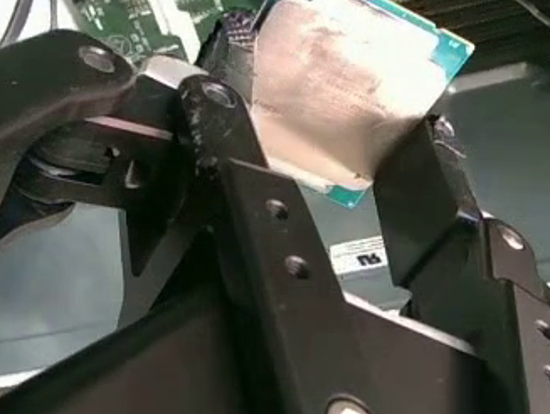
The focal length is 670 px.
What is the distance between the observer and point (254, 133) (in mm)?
106

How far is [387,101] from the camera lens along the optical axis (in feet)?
0.472

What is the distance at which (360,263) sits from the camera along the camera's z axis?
0.262 m

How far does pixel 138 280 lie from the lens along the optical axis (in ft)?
0.343

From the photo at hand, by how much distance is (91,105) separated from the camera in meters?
0.097

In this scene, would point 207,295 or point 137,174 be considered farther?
point 137,174

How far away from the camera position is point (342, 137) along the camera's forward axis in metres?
0.150

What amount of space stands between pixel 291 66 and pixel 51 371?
0.089 m

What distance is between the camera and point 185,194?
0.328 feet

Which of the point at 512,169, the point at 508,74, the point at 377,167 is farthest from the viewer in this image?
the point at 508,74

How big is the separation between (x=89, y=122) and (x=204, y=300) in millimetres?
36

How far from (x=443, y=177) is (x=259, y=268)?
0.066 metres

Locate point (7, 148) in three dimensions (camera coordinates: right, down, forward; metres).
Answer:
(-0.033, -0.007, 0.083)

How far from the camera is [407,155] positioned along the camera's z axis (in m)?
0.147

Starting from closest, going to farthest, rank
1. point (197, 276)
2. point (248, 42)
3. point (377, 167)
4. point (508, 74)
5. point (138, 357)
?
point (138, 357) → point (197, 276) → point (248, 42) → point (377, 167) → point (508, 74)

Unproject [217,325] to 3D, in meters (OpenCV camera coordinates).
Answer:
(-0.006, 0.013, 0.076)

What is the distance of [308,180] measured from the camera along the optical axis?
6.23 inches

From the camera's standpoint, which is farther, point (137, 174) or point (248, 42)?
point (248, 42)

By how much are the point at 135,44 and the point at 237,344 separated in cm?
27.9

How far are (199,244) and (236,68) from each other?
4.8 centimetres

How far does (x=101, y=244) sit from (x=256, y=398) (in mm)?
264

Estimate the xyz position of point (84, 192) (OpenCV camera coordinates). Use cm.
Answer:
(-2.9, -0.2, 10.3)

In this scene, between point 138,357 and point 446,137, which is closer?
point 138,357
